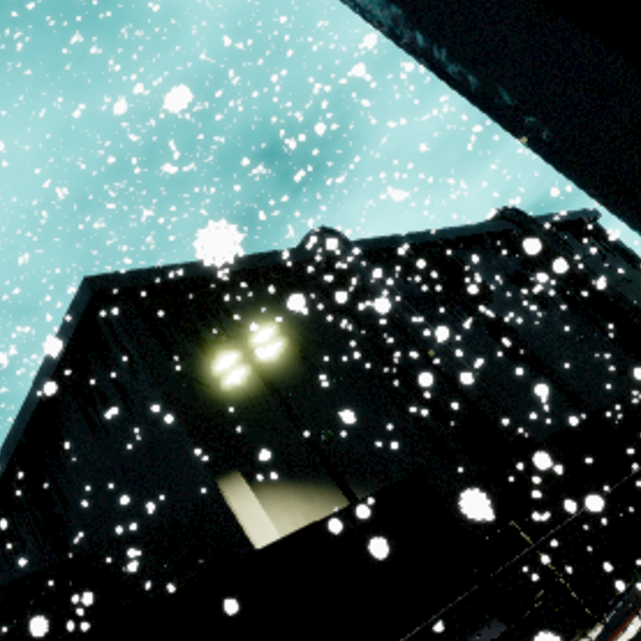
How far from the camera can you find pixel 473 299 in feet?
127

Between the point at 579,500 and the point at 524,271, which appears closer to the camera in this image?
the point at 579,500

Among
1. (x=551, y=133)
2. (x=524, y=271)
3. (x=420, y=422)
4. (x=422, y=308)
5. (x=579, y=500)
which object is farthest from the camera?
(x=524, y=271)

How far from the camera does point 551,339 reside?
40.7 meters

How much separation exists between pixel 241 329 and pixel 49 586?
1144 cm

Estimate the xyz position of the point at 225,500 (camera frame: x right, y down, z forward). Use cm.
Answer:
(-282, 495, 2217)

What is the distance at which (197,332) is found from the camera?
87.8 ft

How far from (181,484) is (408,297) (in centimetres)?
1614

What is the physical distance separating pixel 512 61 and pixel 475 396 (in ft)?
98.1

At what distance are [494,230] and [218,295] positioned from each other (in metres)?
21.0

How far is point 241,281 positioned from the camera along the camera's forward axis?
29934 mm

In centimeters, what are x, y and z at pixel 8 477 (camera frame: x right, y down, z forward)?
(-1288, 653, 3037)

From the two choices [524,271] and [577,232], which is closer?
[524,271]

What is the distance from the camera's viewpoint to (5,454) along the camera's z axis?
29.5 meters

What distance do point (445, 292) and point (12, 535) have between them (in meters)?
22.8

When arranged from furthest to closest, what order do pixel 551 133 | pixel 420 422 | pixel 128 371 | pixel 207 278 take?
pixel 420 422
pixel 207 278
pixel 128 371
pixel 551 133

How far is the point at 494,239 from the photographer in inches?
1791

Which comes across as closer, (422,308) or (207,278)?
(207,278)

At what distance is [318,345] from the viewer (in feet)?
99.0

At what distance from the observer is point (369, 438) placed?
28.1m

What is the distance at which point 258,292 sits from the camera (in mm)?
30455

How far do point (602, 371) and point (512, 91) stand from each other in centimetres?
4210

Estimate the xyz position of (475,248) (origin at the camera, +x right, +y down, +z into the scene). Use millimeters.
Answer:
(8248, -4257, 43998)
